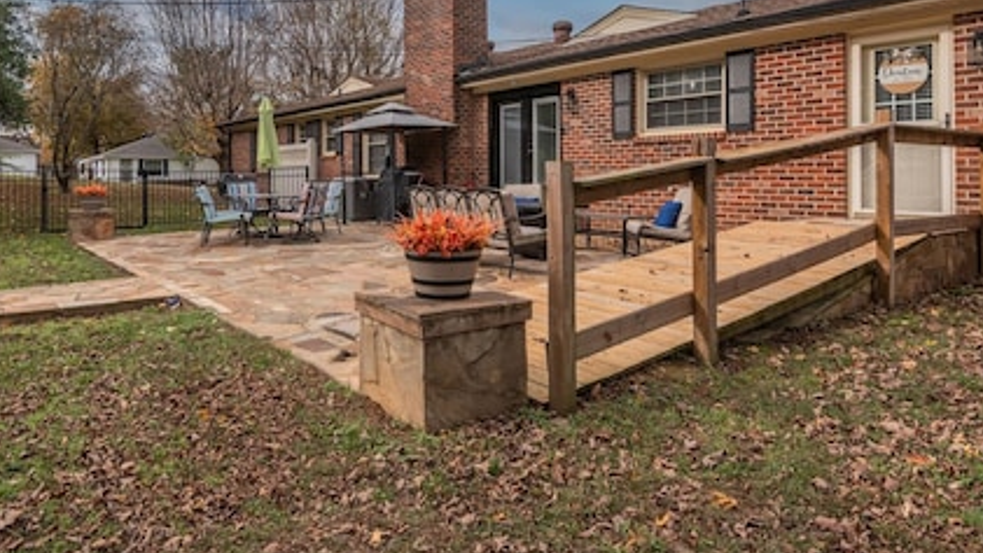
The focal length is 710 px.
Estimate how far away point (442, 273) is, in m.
3.553
